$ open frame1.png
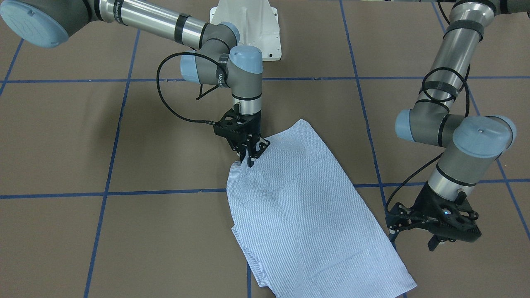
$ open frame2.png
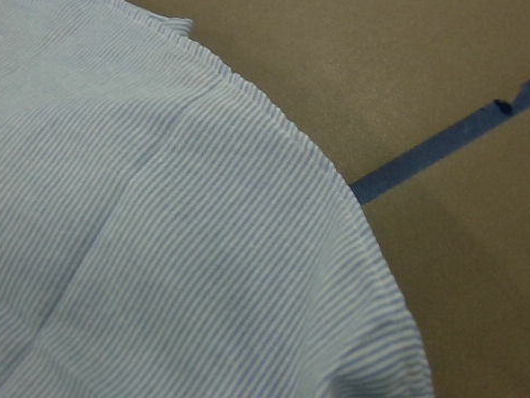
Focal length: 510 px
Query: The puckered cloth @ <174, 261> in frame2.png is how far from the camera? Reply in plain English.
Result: Roughly 178 mm from the viewpoint.
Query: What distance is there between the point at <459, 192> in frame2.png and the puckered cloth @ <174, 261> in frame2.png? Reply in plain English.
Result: Around 105 mm, point to point.
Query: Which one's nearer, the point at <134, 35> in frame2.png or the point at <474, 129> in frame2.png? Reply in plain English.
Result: The closer one is the point at <474, 129> in frame2.png.
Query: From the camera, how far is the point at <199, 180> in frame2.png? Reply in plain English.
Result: Approximately 186 mm.
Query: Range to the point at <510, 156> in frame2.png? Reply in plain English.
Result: Roughly 187 mm from the viewpoint.
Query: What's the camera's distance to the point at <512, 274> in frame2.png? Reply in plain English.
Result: I'd say 171 mm.
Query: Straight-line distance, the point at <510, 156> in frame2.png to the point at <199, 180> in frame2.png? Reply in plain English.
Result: Looks like 114 mm.
